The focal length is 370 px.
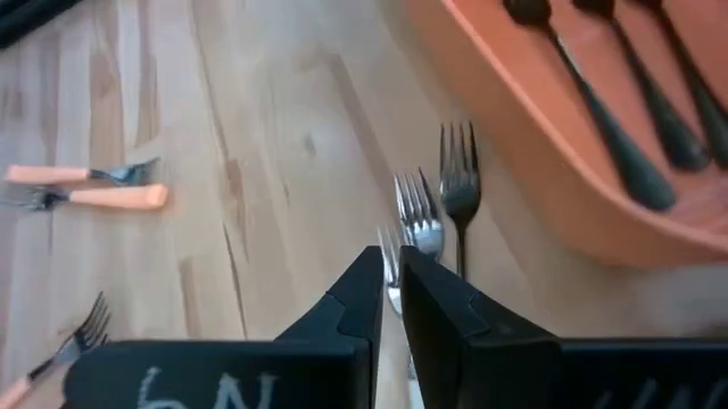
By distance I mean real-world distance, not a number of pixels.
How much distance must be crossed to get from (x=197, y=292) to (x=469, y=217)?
7.69 inches

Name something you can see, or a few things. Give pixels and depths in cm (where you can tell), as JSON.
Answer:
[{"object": "dark fork", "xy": [457, 182], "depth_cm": 23.0}, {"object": "silver fork", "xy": [418, 210], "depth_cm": 23.3}, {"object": "orange bin", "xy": [535, 148]}]

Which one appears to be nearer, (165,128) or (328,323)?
(328,323)

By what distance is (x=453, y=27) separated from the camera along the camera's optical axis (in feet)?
0.465

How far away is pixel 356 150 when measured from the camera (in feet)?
0.863

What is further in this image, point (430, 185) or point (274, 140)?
point (274, 140)

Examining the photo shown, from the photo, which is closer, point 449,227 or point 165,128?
point 449,227

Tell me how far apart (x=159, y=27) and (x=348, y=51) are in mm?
241

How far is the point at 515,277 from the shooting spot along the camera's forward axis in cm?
20.2

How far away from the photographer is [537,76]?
238 millimetres

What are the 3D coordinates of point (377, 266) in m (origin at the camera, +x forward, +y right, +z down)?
(0.090, 0.004, 0.016)

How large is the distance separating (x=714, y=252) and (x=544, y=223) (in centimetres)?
12.2

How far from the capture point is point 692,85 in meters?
0.205

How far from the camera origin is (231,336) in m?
0.244

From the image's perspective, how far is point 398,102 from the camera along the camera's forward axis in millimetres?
266

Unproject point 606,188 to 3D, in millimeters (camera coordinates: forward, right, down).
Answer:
(95, 64, -4)

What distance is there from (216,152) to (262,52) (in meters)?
0.102

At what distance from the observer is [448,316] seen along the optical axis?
67 millimetres
